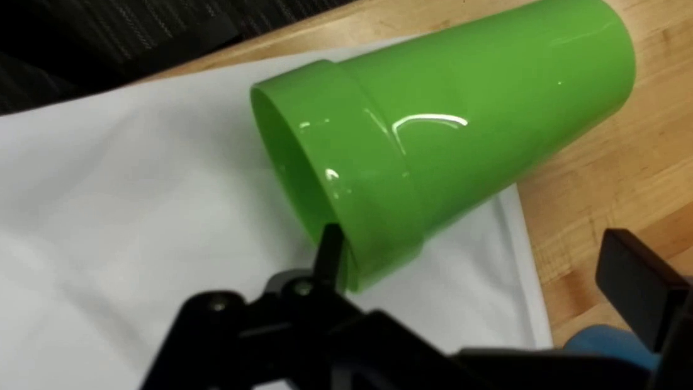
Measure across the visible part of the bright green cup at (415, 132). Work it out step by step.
Real size: about 16.4 cm
Endpoints: (289, 197), (624, 26)
Apparent size = sqrt((624 - 289)^2 + (197 - 26)^2) = 376 px
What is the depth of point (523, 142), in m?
0.180
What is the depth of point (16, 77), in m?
1.075
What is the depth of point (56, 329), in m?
0.201
